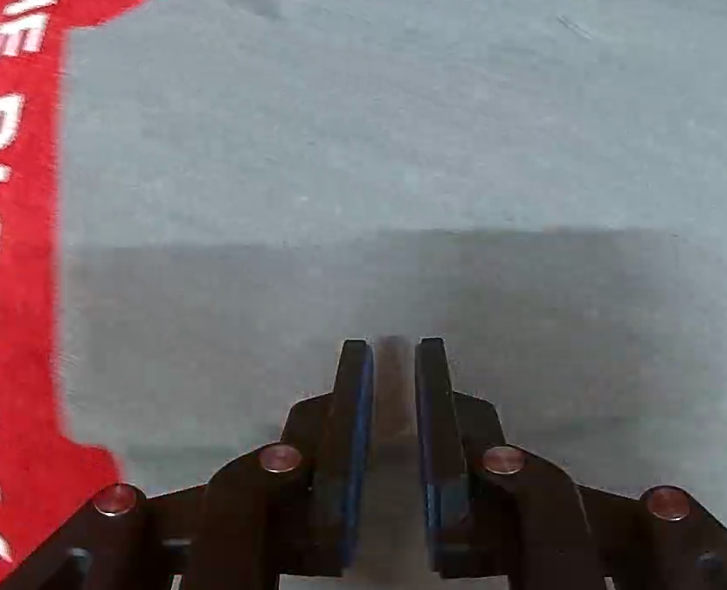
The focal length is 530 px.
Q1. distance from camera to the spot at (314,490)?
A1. About 8.2 cm.

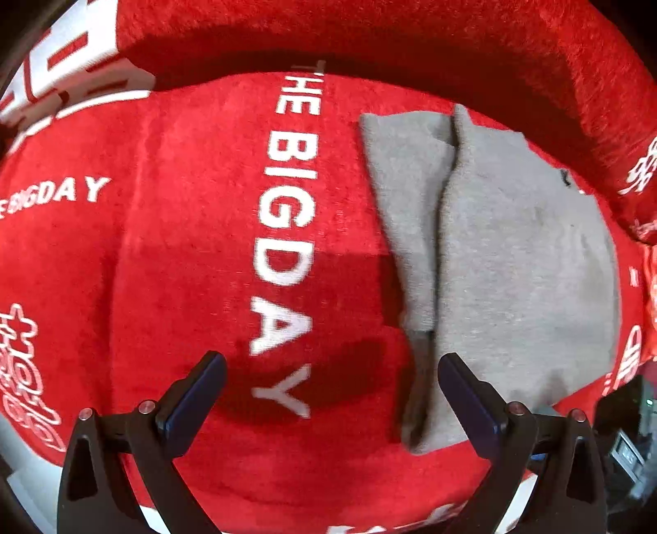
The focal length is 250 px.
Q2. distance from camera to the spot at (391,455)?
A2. About 14.7 cm.

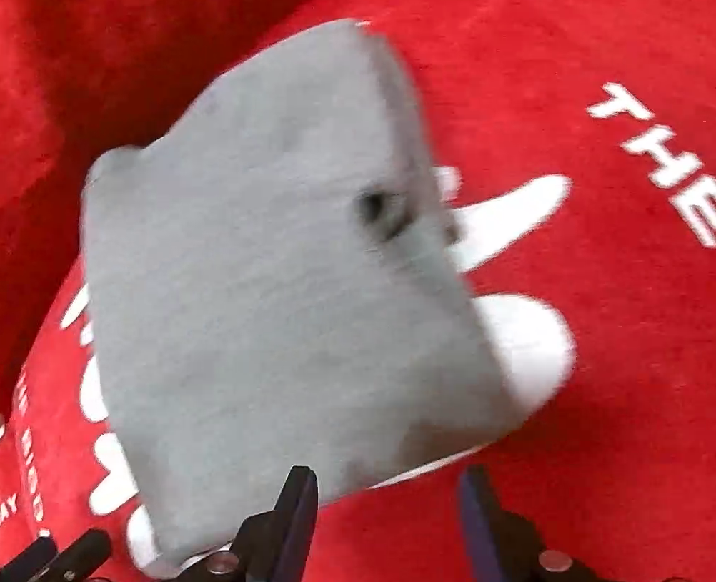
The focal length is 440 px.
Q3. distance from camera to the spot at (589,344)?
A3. About 16.6 cm.

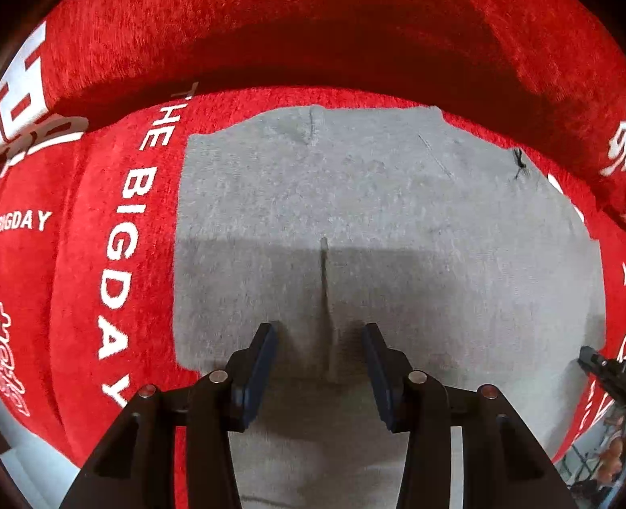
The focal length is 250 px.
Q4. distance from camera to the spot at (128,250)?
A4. About 16.7 cm.

